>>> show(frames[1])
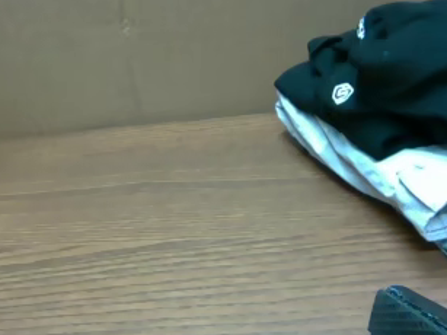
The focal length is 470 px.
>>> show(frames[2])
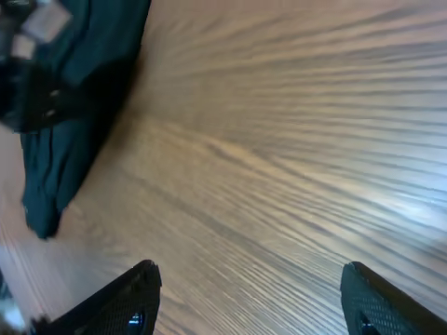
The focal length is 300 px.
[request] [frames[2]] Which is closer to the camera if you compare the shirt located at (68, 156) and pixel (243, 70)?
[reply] pixel (243, 70)
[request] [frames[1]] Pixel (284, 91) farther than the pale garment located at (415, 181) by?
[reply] 0.159 meters
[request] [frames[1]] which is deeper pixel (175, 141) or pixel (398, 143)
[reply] pixel (175, 141)
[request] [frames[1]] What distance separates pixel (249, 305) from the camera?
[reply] 0.349 meters
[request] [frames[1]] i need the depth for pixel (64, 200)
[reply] 0.488 meters
